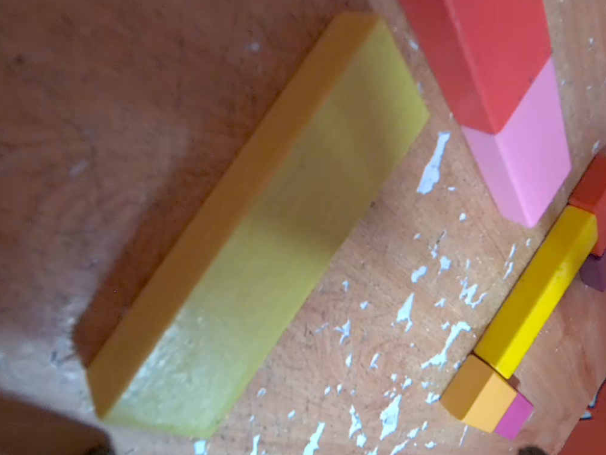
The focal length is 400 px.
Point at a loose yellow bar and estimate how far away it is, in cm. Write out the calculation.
Location: (261, 226)
Edges: (131, 426), (397, 51)
Size in the image = √((397 − 131)² + (426 − 51)²) = 460 px
Physical size ≈ 9.0 cm
Depth = focal length × physical size ÷ size in the image = 400 × 9.0 ÷ 460 = 7.8 cm
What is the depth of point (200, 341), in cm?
8.2
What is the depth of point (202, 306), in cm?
7.9
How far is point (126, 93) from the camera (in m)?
0.068
